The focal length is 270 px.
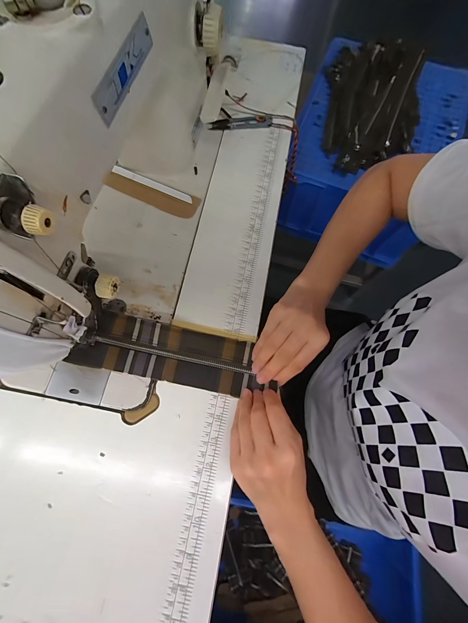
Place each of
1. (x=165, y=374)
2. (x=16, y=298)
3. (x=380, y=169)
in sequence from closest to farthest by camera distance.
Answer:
(x=16, y=298)
(x=165, y=374)
(x=380, y=169)

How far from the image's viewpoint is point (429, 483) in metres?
0.21

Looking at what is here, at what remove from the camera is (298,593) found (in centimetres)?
25.2

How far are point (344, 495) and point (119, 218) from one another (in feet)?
1.69

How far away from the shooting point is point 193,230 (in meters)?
0.38

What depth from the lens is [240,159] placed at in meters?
0.42

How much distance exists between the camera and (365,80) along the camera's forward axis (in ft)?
1.91

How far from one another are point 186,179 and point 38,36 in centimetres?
24.2

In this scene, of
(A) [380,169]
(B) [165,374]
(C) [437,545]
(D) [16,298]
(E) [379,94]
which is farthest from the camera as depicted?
(E) [379,94]

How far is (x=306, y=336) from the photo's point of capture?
290 millimetres

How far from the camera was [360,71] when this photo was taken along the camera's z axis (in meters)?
0.58

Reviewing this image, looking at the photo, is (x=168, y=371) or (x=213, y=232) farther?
(x=213, y=232)

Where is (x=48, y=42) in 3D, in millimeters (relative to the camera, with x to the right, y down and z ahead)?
(-113, -164, 166)

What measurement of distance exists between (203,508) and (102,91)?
0.37 m

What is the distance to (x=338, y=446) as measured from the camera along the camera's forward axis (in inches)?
15.39

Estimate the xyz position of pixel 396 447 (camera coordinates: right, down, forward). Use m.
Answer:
(0.143, 0.120, 0.240)

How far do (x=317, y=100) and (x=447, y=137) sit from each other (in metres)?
0.28

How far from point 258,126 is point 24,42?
0.35m

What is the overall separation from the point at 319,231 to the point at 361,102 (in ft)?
0.86

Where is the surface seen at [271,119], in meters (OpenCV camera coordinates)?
(0.060, -0.311, 0.440)

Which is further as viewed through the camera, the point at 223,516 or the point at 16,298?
the point at 223,516

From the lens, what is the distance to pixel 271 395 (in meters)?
0.29

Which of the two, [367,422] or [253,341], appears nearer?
[367,422]
